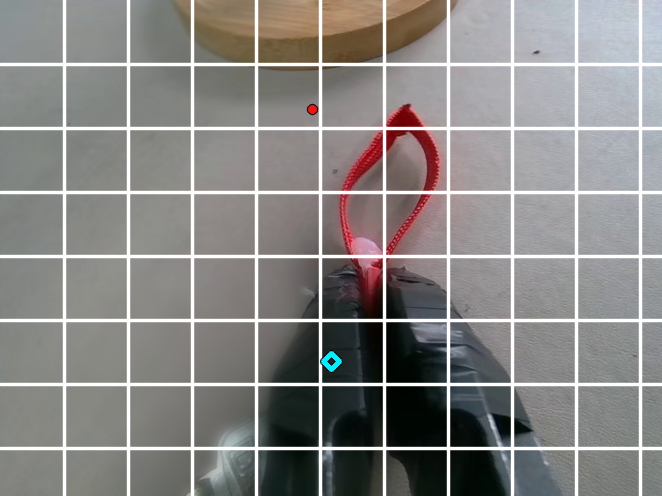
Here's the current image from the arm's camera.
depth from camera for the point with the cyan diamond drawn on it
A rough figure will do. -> about 6 cm
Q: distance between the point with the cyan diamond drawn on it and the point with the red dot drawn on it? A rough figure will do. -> about 11 cm
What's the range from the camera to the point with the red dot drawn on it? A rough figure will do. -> about 15 cm
